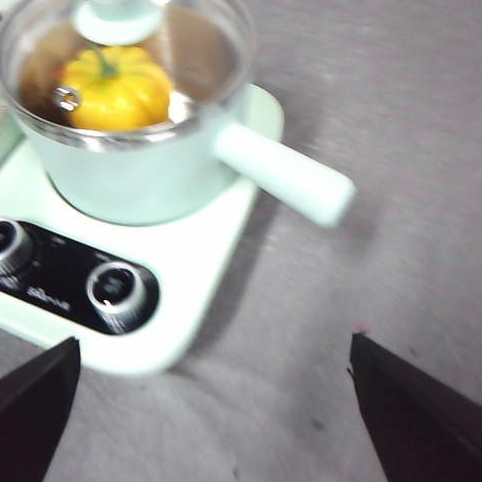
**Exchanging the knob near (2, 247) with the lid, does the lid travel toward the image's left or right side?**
Left.

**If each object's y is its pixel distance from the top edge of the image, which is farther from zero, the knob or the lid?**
The knob.

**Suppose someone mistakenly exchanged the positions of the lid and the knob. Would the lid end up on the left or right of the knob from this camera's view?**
Left.

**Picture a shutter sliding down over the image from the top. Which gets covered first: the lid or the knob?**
The lid.

